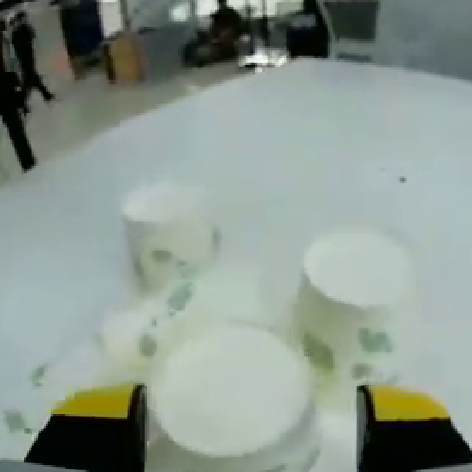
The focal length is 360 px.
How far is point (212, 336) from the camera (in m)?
0.120
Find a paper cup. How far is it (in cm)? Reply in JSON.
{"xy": [166, 214], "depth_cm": 19.4}
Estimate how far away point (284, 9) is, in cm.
442.8
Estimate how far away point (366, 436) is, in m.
0.078
